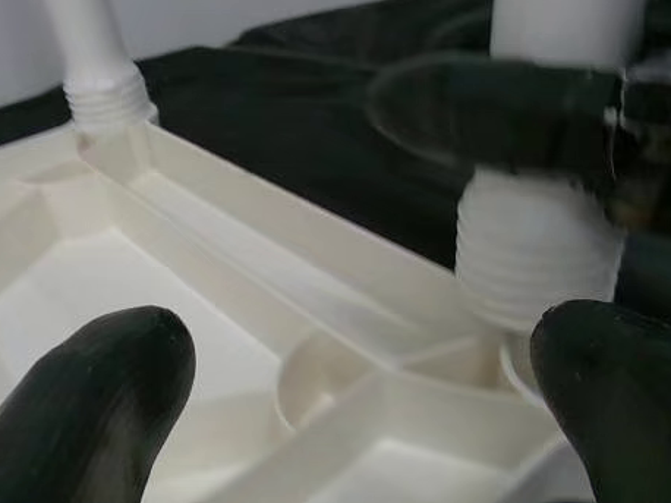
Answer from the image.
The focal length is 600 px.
what's the real distance the point at (x=113, y=214) to the point at (x=53, y=204)
a: 1.6 centimetres
b: 6.1 centimetres
c: 11.9 centimetres
d: 3.1 centimetres
=> d: 3.1 centimetres
The point at (x=471, y=76) nearer to the lens than the point at (x=75, y=125)?
a: No
b: Yes
=> b: Yes
Find the depth of the point at (x=113, y=214).
a: 9.8 centimetres
b: 18.1 centimetres
c: 33.3 centimetres
d: 61.4 centimetres
=> c: 33.3 centimetres
depth check: the point at (x=53, y=204) beyond the point at (x=652, y=141)?
a: Yes
b: No
=> a: Yes
